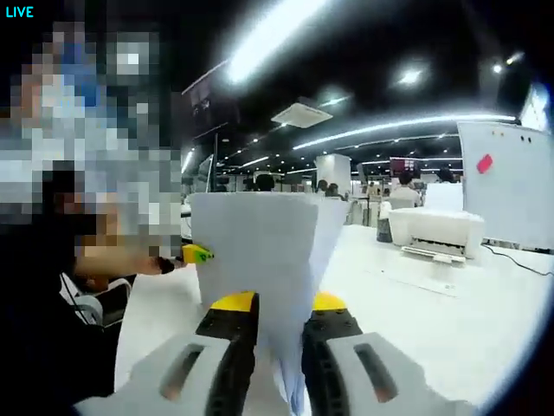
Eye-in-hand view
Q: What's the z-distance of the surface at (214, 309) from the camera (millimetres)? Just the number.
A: 80
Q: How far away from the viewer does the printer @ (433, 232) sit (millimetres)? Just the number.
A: 486
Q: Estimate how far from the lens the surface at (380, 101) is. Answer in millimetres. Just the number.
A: 2454
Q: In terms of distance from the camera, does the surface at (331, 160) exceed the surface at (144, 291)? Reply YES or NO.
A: YES.
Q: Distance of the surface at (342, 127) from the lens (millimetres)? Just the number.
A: 3688
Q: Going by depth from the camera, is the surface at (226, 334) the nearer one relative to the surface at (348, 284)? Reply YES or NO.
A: YES.
